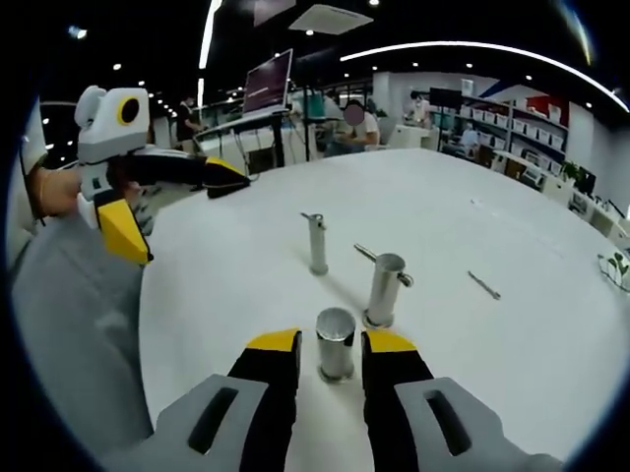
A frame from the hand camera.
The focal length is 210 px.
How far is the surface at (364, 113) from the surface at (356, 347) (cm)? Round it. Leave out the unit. 225
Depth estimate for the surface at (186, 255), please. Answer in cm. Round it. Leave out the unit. 25
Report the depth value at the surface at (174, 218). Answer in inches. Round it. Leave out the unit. 14
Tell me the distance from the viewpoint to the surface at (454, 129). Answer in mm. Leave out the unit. 3769
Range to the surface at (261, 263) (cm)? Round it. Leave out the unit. 23
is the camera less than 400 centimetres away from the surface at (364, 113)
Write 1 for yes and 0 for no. 1
